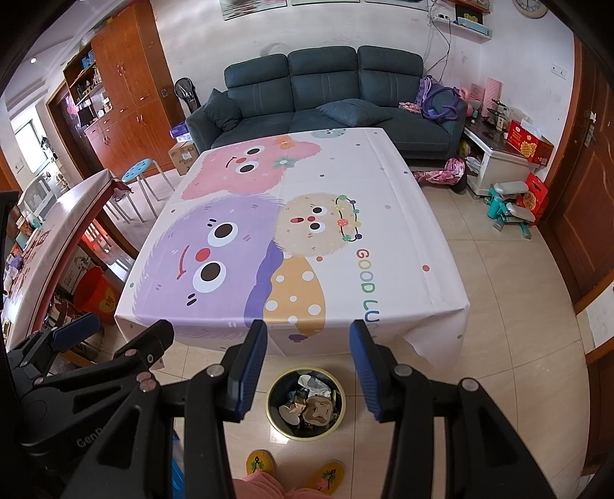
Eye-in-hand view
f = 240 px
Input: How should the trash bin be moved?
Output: Hold it by the rim and keep it upright so the rubbish doesn't spill.
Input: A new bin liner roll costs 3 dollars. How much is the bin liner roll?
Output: 3 dollars
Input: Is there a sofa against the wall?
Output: Yes, there is.
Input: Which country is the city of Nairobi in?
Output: Kenya
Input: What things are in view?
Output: A sofa with cushions, a table with a cartoon tablecloth, a trash bin, a blue-topped stool, a wooden cabinet and a wall clock.
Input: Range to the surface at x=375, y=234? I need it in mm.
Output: ~396mm
